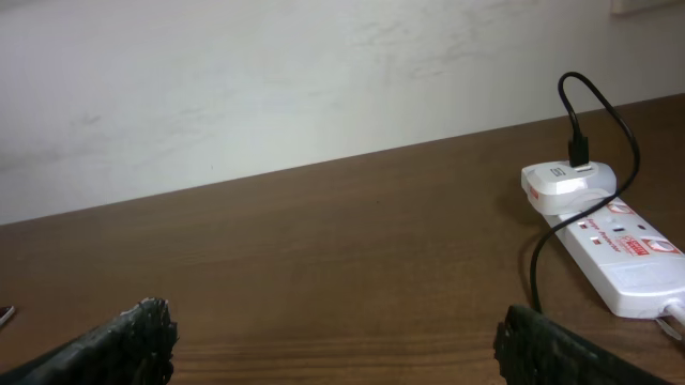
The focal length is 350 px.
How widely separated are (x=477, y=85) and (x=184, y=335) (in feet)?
1.756

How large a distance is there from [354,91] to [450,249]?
1.066ft

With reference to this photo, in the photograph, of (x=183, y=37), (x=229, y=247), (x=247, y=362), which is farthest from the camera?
(x=183, y=37)

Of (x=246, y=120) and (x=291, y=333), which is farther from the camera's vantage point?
(x=246, y=120)

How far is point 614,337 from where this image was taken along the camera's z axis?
0.800 ft

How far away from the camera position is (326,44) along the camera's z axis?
0.545m

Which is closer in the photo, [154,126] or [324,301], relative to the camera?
[324,301]

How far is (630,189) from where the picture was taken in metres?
0.375

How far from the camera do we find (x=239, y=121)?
616 millimetres

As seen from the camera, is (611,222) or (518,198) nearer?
(611,222)

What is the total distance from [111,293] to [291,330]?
0.276 m

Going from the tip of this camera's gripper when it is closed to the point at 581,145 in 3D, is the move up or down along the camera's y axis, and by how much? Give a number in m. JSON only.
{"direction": "up", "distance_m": 0.077}

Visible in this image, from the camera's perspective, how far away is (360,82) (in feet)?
1.868

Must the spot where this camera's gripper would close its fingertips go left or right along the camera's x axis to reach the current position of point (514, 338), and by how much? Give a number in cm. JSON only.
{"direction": "right", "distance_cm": 4.5}

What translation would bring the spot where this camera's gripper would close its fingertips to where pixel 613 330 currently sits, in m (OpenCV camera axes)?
(0.198, 0.066, 0.153)

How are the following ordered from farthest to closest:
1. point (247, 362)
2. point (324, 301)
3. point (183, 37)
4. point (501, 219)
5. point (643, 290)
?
1. point (183, 37)
2. point (501, 219)
3. point (324, 301)
4. point (247, 362)
5. point (643, 290)

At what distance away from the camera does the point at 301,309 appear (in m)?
0.338

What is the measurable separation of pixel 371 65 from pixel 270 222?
294 millimetres

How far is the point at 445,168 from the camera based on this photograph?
0.514 meters

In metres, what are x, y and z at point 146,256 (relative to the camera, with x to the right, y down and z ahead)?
(-0.281, 0.094, 0.502)

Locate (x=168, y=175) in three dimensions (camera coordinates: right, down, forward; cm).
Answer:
(-33.6, -3.1, 68.0)

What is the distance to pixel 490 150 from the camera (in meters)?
0.529

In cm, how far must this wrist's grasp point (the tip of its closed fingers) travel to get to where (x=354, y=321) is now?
23.2

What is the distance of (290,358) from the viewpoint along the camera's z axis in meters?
0.292

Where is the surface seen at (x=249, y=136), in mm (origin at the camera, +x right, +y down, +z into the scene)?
(-162, -100, 628)

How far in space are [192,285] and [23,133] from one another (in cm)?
54.1

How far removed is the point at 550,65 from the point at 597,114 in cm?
11.2
